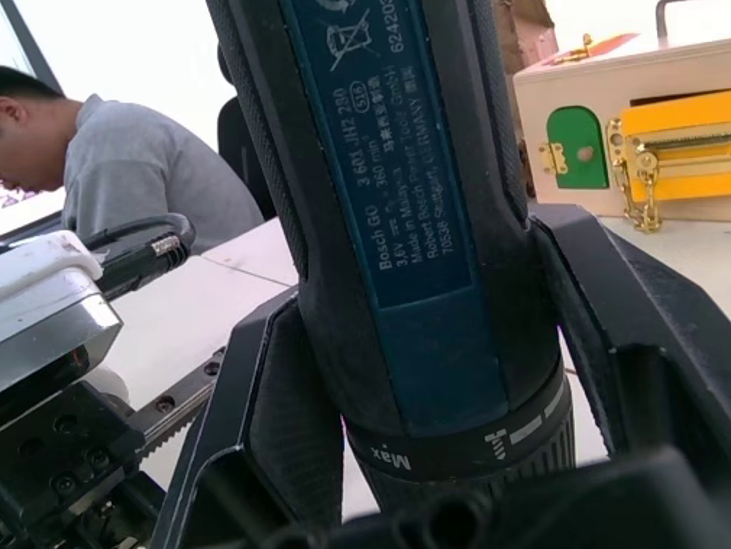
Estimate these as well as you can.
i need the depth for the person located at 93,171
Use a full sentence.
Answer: The camera depth at the person located at 93,171 is 0.911 m.
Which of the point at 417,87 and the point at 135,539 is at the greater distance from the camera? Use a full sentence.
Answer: When the point at 417,87 and the point at 135,539 are compared by camera distance, the farther is the point at 135,539.
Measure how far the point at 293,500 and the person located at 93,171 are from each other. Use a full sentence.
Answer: The real-world distance between the point at 293,500 and the person located at 93,171 is approximately 0.964 m.
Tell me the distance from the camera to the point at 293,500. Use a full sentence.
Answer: The point at 293,500 has a depth from the camera of 0.069 m.
